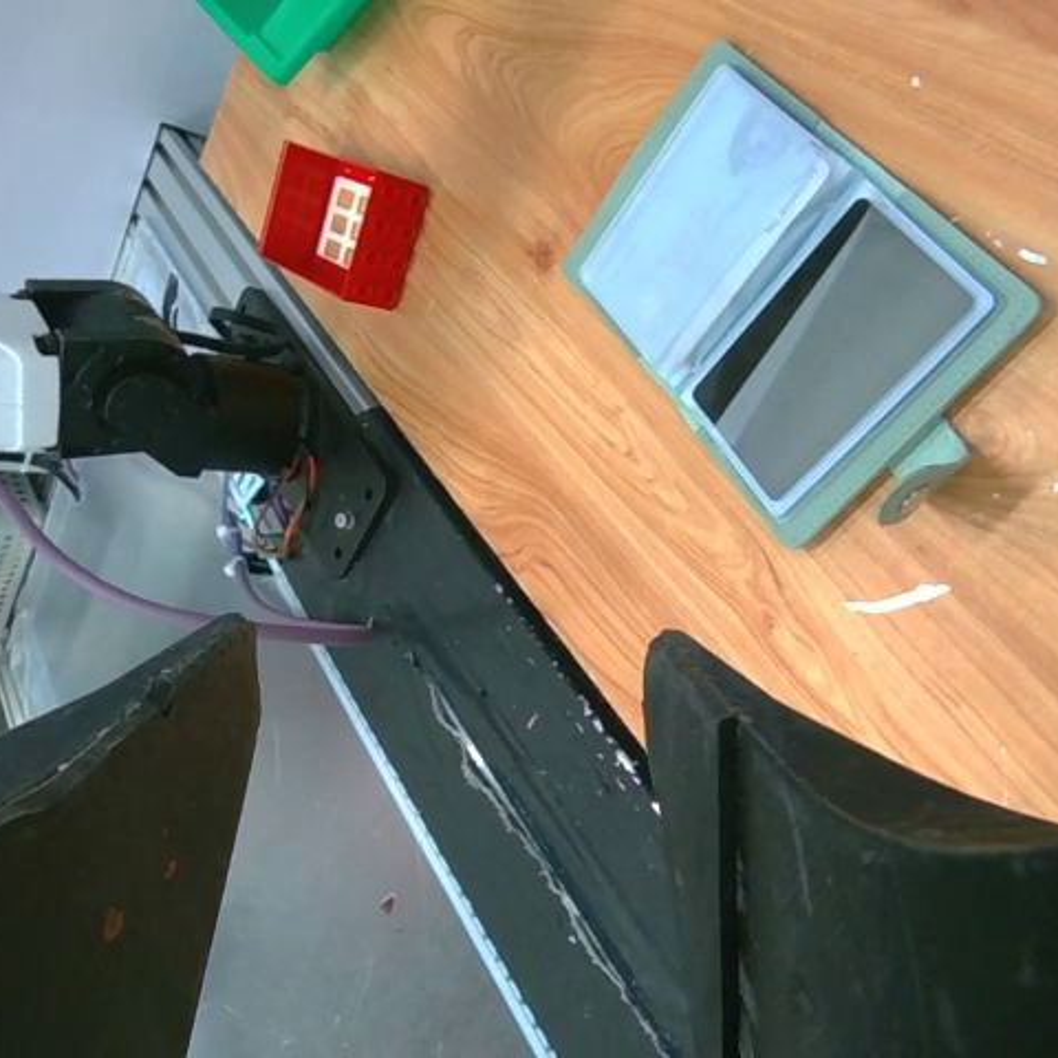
How wide does the red block at (x=342, y=221) measure? No need to be exact. 6 centimeters.
At what distance from the camera does the green tray at (x=913, y=450) appear? No need to be exact. 29 centimeters.
